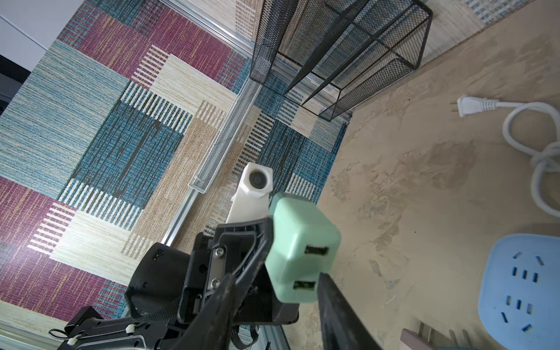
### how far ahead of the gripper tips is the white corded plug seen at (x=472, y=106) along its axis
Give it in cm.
24.2

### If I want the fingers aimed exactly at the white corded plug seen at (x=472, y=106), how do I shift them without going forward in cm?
29.9 right, then 3.8 up

